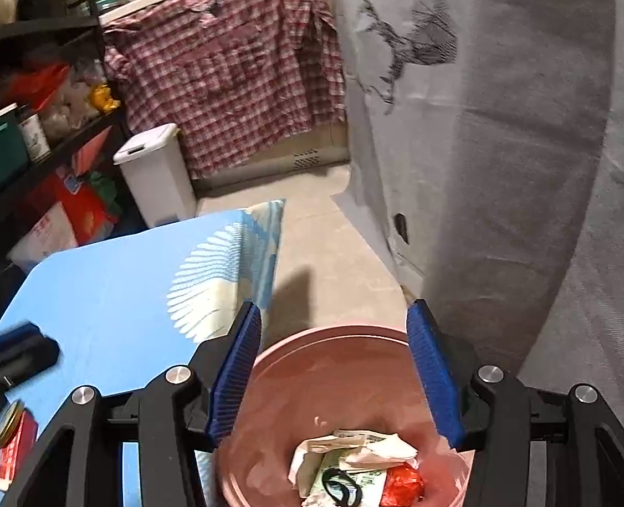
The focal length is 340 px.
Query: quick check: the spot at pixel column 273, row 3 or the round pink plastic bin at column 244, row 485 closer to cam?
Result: The round pink plastic bin at column 244, row 485.
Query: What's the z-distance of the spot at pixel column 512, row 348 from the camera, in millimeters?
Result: Approx. 279 mm.
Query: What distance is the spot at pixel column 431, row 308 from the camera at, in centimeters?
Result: Approx. 33.7 cm.
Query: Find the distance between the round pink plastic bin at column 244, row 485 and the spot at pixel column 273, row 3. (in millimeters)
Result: Approx. 1193 mm.
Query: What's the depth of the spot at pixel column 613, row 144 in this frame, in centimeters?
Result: Approx. 12.9 cm.
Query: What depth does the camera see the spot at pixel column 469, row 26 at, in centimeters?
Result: Approx. 17.8 cm.
